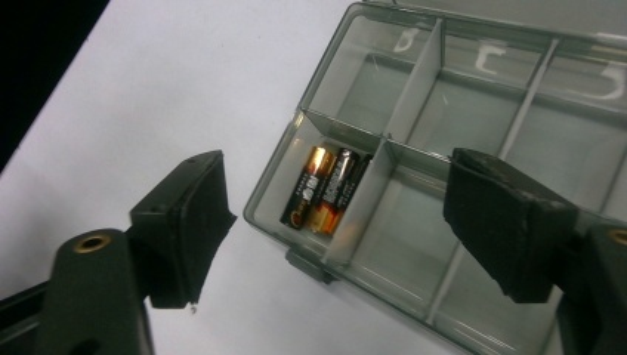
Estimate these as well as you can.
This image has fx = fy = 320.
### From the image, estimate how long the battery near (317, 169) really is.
Somewhere around 5 centimeters.

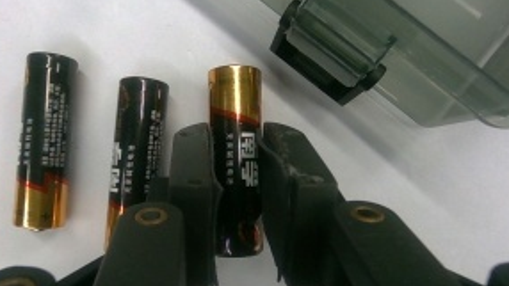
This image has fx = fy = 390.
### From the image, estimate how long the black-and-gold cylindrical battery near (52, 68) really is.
Somewhere around 5 centimeters.

